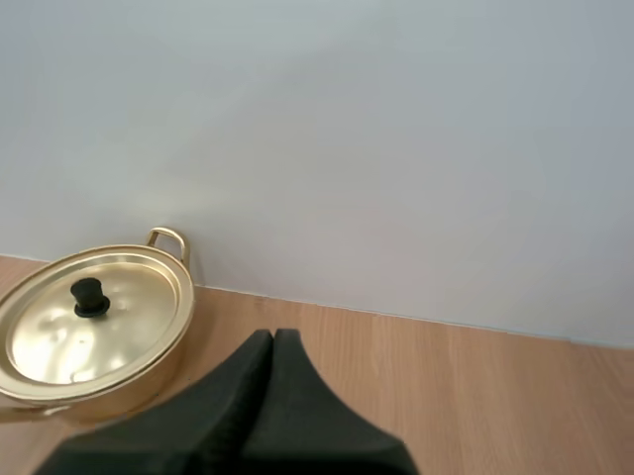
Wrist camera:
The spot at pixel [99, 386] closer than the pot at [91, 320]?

yep

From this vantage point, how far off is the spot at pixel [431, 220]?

13.8 in

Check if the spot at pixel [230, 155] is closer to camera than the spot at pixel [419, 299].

yep

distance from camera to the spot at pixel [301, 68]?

11.1 in

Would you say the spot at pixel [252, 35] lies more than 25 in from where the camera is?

nope

